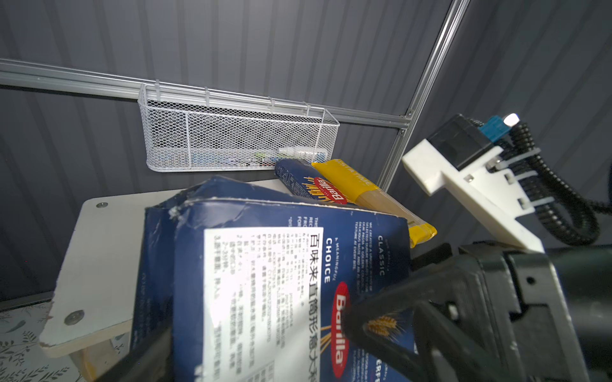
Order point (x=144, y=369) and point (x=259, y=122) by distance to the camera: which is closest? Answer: point (x=144, y=369)
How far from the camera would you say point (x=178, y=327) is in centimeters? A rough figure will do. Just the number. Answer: 7
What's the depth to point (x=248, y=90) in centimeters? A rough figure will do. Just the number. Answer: 49
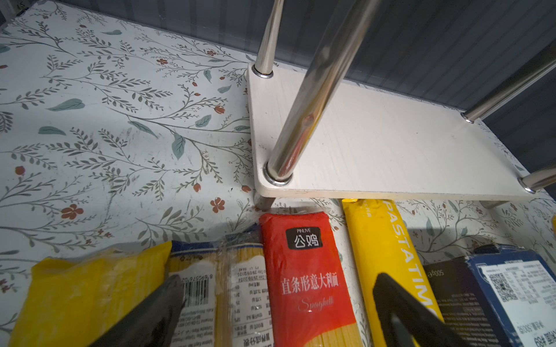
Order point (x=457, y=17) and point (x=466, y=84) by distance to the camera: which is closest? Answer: point (x=457, y=17)
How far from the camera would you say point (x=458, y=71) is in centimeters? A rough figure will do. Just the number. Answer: 56
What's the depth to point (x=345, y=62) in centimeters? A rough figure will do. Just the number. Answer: 10
